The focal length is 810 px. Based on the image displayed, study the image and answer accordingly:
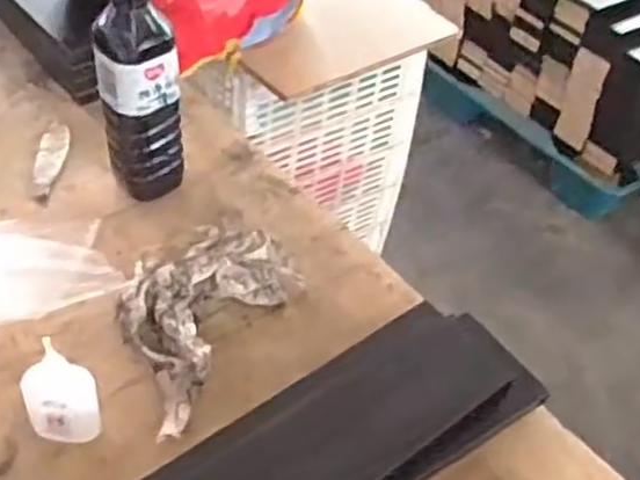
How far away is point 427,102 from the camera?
7.002 feet

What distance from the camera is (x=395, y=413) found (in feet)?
1.910

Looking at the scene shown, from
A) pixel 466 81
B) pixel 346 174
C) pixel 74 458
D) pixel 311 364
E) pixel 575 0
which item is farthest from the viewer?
pixel 466 81

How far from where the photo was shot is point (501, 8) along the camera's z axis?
74.61 inches

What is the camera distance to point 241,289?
2.133ft

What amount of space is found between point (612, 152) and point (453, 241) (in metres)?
0.453

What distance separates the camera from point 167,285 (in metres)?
0.586

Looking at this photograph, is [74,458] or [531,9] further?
[531,9]

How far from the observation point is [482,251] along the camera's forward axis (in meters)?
1.650

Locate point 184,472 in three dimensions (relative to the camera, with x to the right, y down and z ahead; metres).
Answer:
(-0.090, 0.155, 0.537)

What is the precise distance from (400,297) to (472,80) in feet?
4.753

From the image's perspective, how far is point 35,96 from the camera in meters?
0.814

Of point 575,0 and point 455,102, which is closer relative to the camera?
point 575,0

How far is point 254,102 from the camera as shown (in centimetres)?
124.8

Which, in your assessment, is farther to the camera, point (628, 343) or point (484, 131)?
point (484, 131)

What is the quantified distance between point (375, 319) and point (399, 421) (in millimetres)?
99

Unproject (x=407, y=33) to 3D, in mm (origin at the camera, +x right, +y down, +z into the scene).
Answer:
(144, -340, 1336)

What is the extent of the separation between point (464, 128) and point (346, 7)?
764 millimetres

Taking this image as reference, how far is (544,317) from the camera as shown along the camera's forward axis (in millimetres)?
1548

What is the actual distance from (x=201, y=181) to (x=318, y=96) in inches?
22.85

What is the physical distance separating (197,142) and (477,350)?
1.136 feet

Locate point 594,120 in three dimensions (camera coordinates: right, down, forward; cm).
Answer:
(60.9, -26.7, 182.2)

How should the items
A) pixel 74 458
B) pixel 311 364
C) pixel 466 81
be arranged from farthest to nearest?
pixel 466 81 → pixel 311 364 → pixel 74 458
